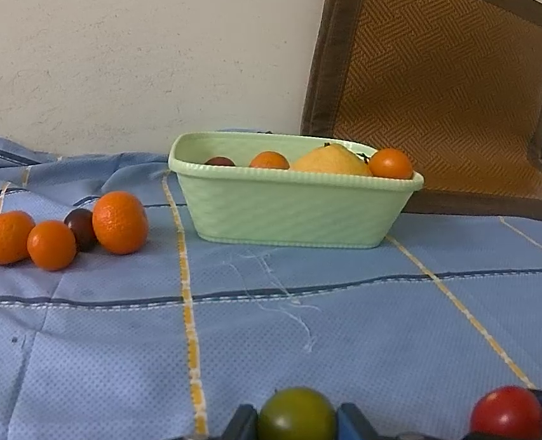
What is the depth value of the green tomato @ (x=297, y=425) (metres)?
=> approx. 0.137 metres
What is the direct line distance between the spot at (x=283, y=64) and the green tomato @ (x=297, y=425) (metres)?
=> approx. 0.432 metres
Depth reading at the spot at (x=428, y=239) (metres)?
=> approx. 0.360 metres
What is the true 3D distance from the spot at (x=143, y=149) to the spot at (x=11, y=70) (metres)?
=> approx. 0.172 metres
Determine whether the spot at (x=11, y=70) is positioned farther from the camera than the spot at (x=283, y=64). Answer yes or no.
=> no
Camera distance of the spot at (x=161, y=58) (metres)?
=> approx. 0.462 metres
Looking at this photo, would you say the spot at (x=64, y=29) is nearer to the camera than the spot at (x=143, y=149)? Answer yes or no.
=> yes
